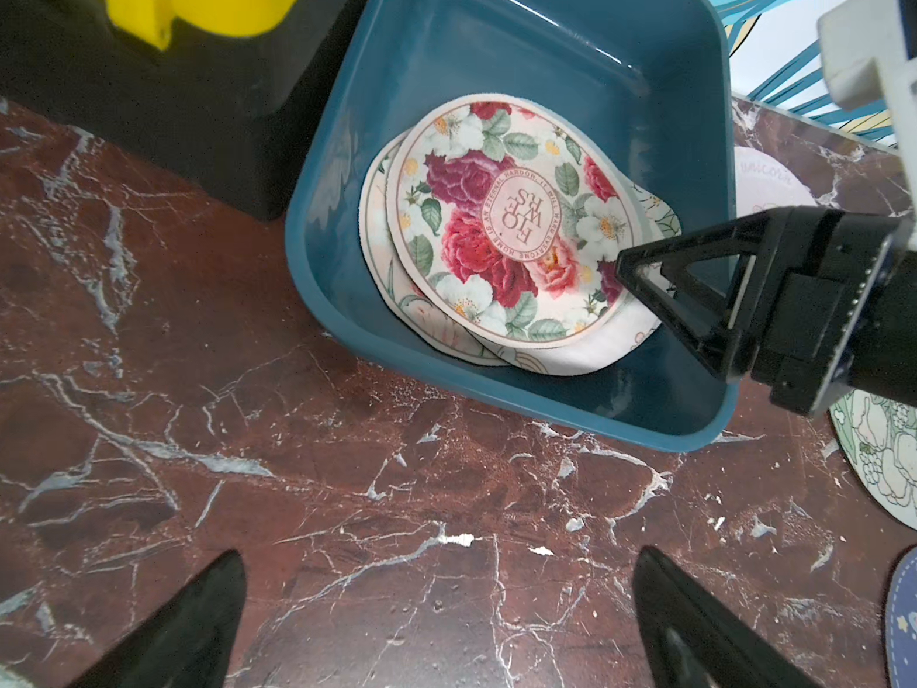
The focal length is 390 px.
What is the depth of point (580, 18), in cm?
33.7
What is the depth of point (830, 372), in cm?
13.4
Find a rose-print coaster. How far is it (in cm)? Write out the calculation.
Location: (511, 215)
Edges: (406, 138), (616, 308)
Size in pixels = √((616 − 406)² + (308 − 138)²) = 270 px
Actual size ≈ 17.7 cm
Depth = focal length × actual size ÷ size in pixels = 390 × 17.7 ÷ 270 = 25.6 cm
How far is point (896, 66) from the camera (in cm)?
13.2
